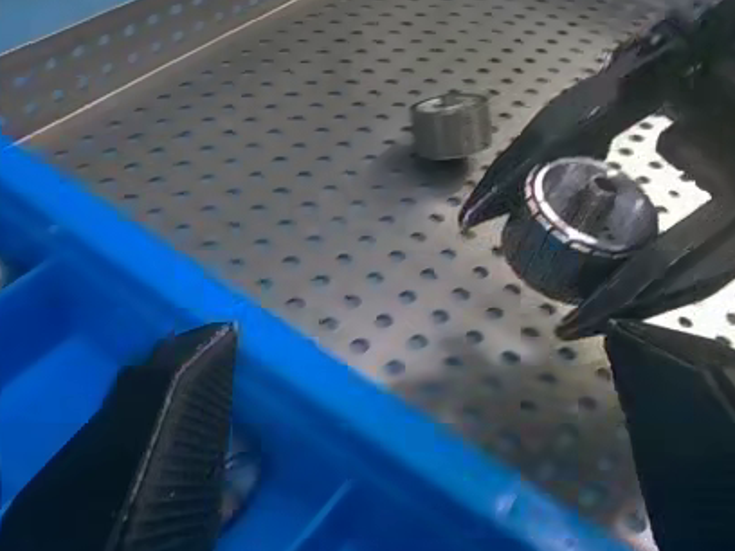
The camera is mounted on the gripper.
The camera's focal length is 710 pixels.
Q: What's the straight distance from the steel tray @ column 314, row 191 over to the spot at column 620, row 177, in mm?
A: 147 mm
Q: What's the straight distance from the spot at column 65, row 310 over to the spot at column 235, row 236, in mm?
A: 85 mm
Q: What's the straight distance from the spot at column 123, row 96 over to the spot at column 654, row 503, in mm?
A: 319 mm
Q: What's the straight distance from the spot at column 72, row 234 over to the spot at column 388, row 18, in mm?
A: 285 mm
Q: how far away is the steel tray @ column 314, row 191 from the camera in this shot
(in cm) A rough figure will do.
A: 31 cm
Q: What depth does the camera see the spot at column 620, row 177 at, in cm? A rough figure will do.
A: 19 cm
